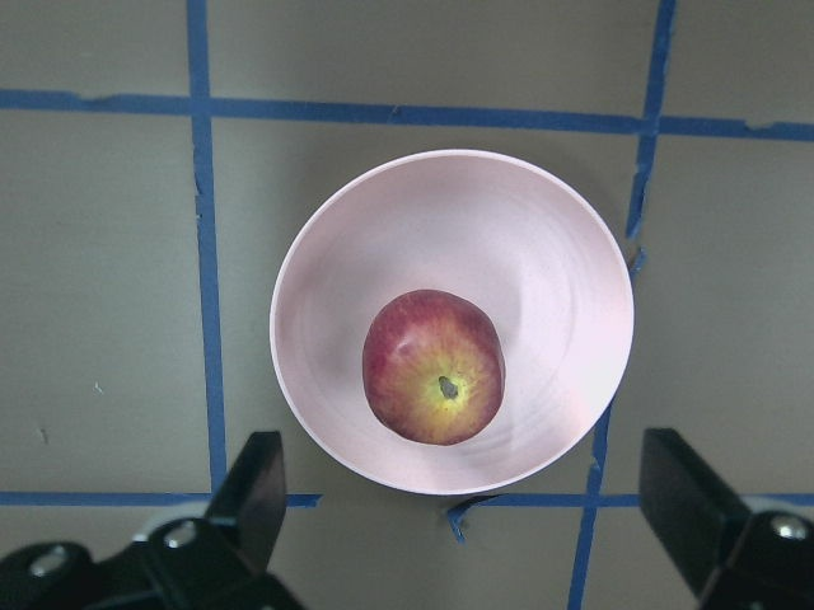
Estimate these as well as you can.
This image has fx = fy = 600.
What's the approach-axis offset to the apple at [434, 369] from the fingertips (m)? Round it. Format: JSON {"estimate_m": 0.11}
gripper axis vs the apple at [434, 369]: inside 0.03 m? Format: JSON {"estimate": true}
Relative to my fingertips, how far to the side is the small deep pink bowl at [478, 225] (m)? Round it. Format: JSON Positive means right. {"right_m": 0.02}
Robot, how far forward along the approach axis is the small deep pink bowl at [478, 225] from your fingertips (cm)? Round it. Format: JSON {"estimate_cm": 18}
